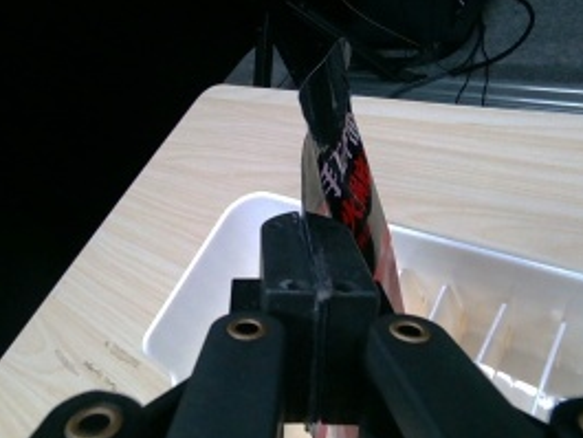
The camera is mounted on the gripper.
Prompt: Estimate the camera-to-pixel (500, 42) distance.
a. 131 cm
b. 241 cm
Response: a.

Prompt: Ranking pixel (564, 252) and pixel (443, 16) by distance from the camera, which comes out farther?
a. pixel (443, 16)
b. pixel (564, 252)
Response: a.

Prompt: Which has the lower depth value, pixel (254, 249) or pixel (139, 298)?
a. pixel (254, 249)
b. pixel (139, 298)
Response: a.

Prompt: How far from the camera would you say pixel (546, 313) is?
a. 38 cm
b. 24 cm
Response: b.

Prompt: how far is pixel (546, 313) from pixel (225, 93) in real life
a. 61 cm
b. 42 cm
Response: b.

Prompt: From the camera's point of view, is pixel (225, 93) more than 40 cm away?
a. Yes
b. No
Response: a.

